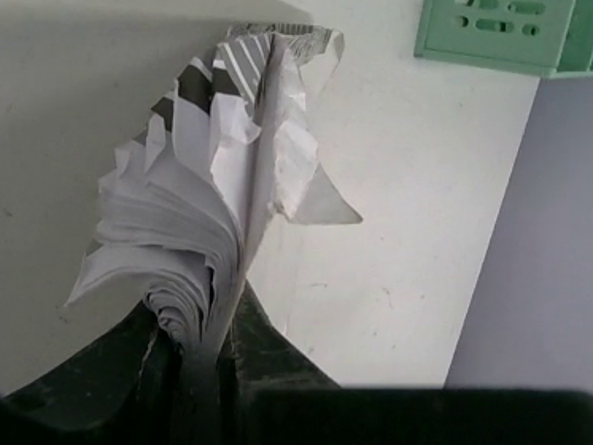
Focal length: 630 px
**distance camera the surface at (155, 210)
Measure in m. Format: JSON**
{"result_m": 0.125}

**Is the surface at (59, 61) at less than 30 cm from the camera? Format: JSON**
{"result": true}

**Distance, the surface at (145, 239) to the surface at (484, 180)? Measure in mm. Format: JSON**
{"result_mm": 543}

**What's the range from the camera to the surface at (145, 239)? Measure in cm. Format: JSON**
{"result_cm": 12.5}

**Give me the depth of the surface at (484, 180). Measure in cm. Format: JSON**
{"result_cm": 62.4}

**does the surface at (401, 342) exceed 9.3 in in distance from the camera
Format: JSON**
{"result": true}

